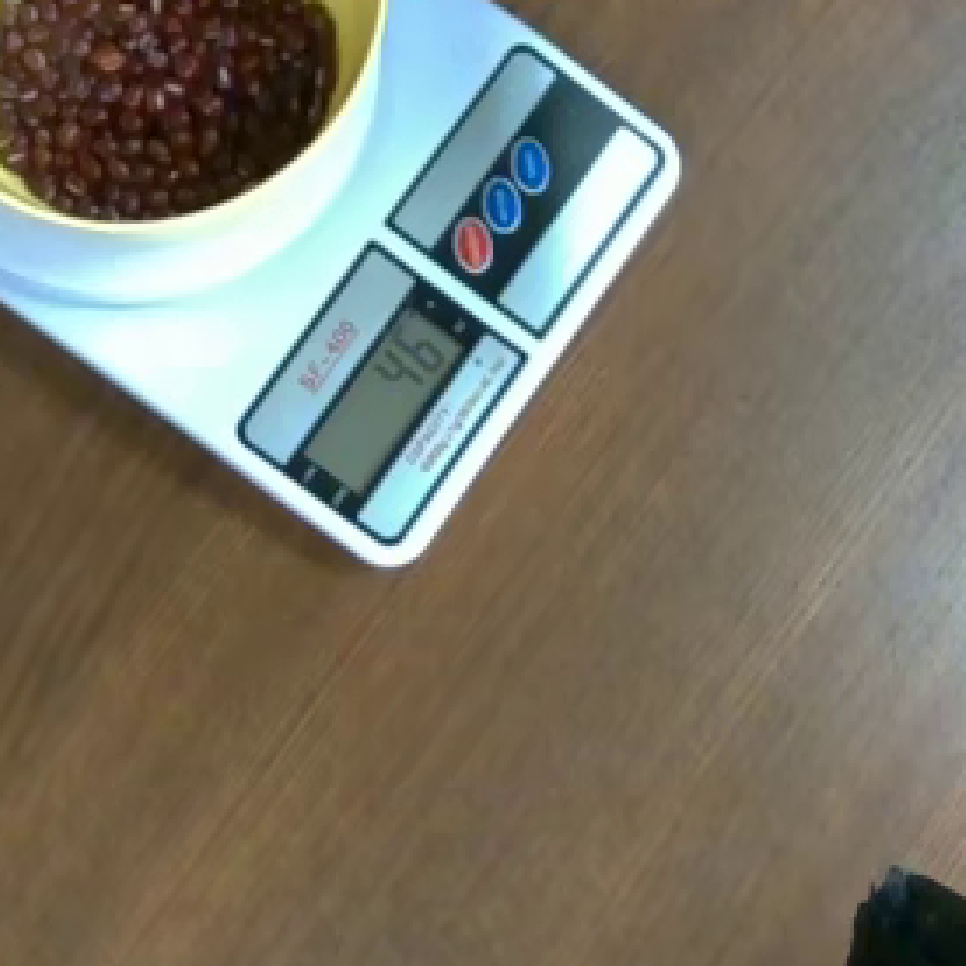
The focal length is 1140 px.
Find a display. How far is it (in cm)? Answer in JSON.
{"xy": [414, 362], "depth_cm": 32.0}
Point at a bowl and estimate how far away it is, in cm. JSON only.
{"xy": [47, 243], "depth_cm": 27.1}
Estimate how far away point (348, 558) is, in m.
0.333
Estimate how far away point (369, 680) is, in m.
0.330
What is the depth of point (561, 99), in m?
0.326
